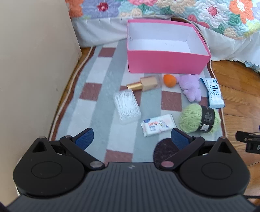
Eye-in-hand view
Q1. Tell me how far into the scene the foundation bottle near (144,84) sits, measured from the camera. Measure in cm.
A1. 37.0 centimeters

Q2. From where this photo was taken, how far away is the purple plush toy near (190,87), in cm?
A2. 36.3 centimeters

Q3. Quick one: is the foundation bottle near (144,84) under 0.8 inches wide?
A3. No

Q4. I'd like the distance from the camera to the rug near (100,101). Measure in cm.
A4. 37.7 centimeters

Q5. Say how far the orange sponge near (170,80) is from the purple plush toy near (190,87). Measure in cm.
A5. 7.4 centimeters

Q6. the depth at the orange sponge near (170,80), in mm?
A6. 377 millimeters

